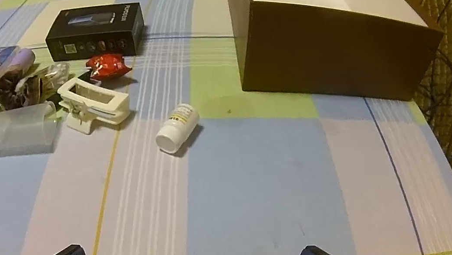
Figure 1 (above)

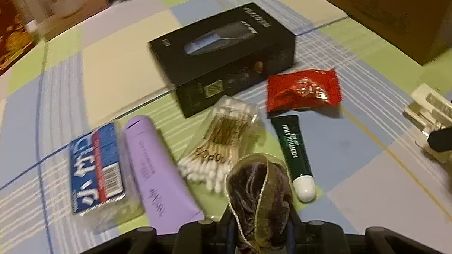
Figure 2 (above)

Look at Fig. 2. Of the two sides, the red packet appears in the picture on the right.
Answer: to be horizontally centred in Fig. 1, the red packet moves right.
